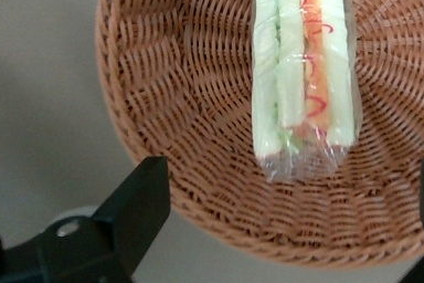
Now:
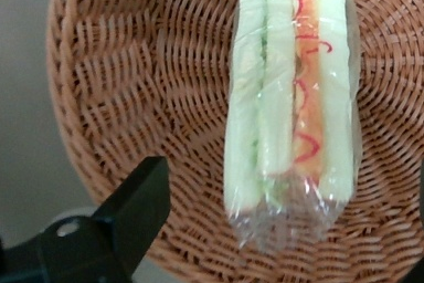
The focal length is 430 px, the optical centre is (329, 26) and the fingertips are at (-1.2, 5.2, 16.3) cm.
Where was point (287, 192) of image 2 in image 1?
[303, 139]
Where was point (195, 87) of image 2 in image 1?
[219, 74]
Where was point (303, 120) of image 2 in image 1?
[312, 84]
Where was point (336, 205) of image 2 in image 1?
[341, 148]
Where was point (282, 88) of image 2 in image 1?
[294, 61]
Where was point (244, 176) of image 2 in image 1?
[268, 128]
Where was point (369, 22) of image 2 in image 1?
[364, 10]
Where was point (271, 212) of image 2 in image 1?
[291, 155]
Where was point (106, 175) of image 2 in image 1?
[149, 149]
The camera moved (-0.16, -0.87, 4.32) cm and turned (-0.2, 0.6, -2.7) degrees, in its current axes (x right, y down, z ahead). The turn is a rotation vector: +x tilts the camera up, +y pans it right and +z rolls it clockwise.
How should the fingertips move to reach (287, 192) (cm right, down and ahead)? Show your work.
In image 1: (303, 139)
Lens distortion: small
Without the rotation = (303, 139) rotated by (0.2, -0.6, 2.7) degrees = (293, 136)
Shift in y = 136 - 192 = -56 px
Pixels from centre = 136 - 26 = 110 px
Depth = (focal length × move down - pixels from centre × move ahead) / shift = (430 × (-0.87) - 110 × 4.32) / (-56) = (-374.1 - 475.2) / (-56) = -849.3 / (-56) = 15.2 cm
Right of the camera = (x - centre x) × depth / focal length = (287 - 329) × 15.2 / 430 = -1.5 cm
Down from the camera = (y - centre y) × depth / focal length = (192 - 26) × 15.2 / 430 = 5.9 cm
From the fingertips = (right, down, depth) - fingertips = (-1.5, 5.9, 15.2) - (-1.2, 5.2, 16.3) = (-0.3, 0.7, -1.1) cm
Is that point where the fingertips would close? yes
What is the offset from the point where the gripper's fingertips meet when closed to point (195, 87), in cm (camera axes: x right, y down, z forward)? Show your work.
In image 1: (219, 74)
Lens distortion: small
Without the rotation = (219, 74) rotated by (0.2, -0.6, 2.7) degrees = (212, 67)
Shift in y = 67 - 87 = -20 px
Pixels from centre = 67 - 26 = 41 px
Depth = (focal length × move down - pixels from centre × move ahead) / shift = (430 × (-0.87) - 41 × 4.32) / (-20) = (-374.1 - 177.12) / (-20) = -551.22 / (-20) = 27.6 cm
Right of the camera = (x - centre x) × depth / focal length = (195 - 329) × 27.6 / 430 = -8.6 cm
Down from the camera = (y - centre y) × depth / focal length = (87 - 26) × 27.6 / 430 = 3.9 cm
From the fingertips = (right, down, depth) - fingertips = (-8.6, 3.9, 27.6) - (-1.2, 5.2, 16.3) = (-7.4, -1.3, 11.3) cm
Is that point where the fingertips would close? no
